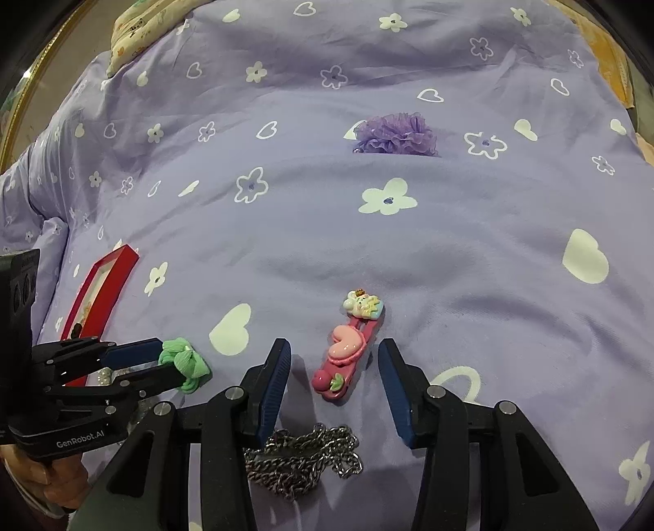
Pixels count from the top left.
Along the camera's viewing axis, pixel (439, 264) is 13 centimetres out.
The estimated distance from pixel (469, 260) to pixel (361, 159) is 13 centimetres.
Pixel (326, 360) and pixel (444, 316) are 6 centimetres apart.
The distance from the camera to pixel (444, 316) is 12 centimetres.
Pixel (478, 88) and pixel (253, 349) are 43 centimetres apart.
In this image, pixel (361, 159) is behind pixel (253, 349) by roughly 5 centimetres.
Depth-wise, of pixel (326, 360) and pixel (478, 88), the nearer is pixel (326, 360).
